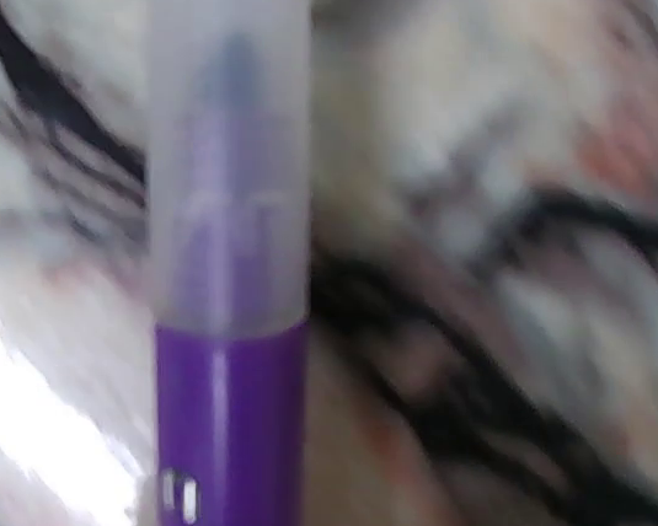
- what depth is the purple pen at (x=231, y=461) at
- 74 mm
- Estimate the camera's range to the spot at pixel (x=69, y=488).
- 97 mm
- From where this photo was taken, how far away is the spot at pixel (x=223, y=508)?
- 74 mm
- Give the 3D distance separating the purple pen at (x=231, y=461) and the spot at pixel (x=223, y=508).
- 5 mm
